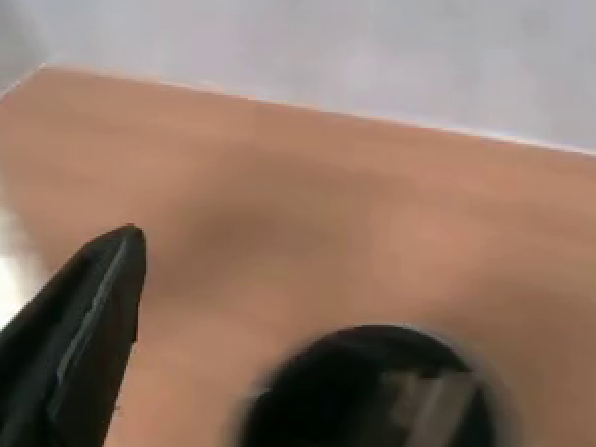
Q1. the depth at the spot at pixel 147,3, in centimeters?
A1. Approximately 96.5 centimetres.

Q2. Checking: how far is the spot at pixel 318,194 from my camera right now, in centimeters?
A2. Approximately 79.3 centimetres.

Q3. Please tell me the depth of the spot at pixel 594,45 as seen from the camera. I need it in centimeters.
A3. Approximately 64.0 centimetres.

Q4. Looking at this photo, is the spot at pixel 377,425 farther from the camera than the spot at pixel 249,320?
A4. Nope.

Q5. Compute the depth of the spot at pixel 106,84 in camera coordinates. I need it in centimeters.
A5. Approximately 112.7 centimetres.

Q6. What's the camera depth reading for the spot at pixel 578,354, in centimeters?
A6. Approximately 55.2 centimetres.

Q7. I'm wondering how far the spot at pixel 106,84 is from the spot at pixel 147,3. I need it in centimeters.
A7. Approximately 20.7 centimetres.

